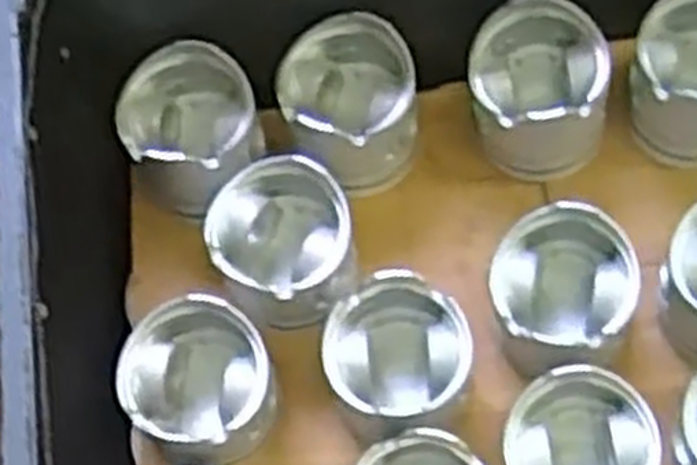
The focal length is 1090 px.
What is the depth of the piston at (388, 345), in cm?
71.6
